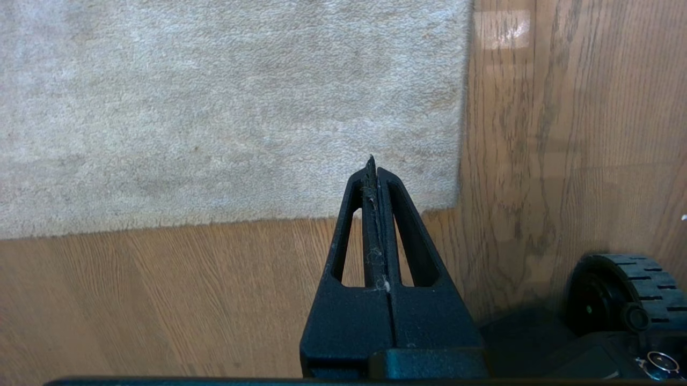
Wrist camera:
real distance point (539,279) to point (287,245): 384 millimetres
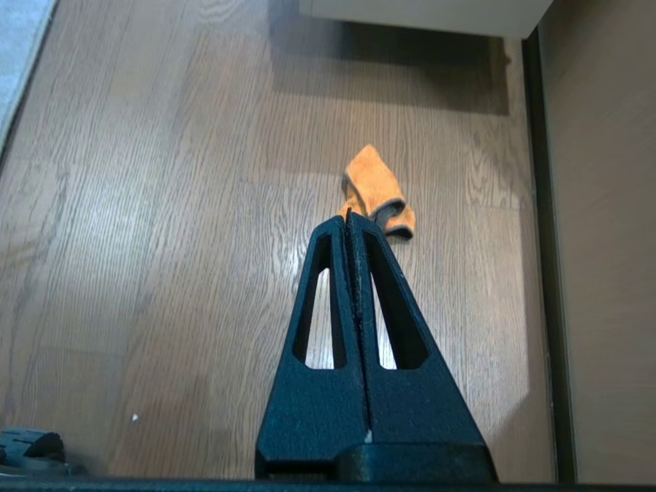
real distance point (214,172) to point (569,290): 579 millimetres
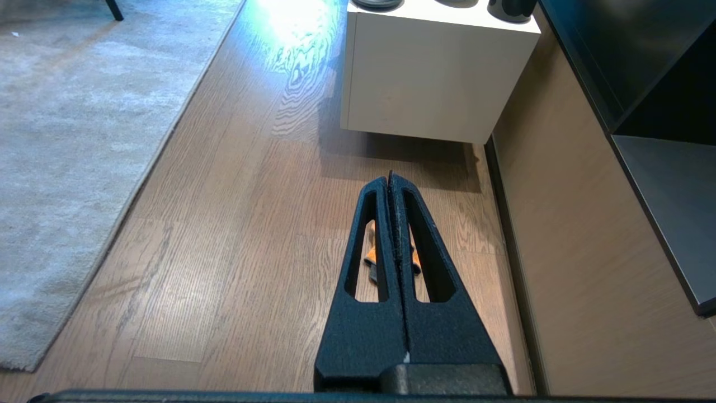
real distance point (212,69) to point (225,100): 171 millimetres
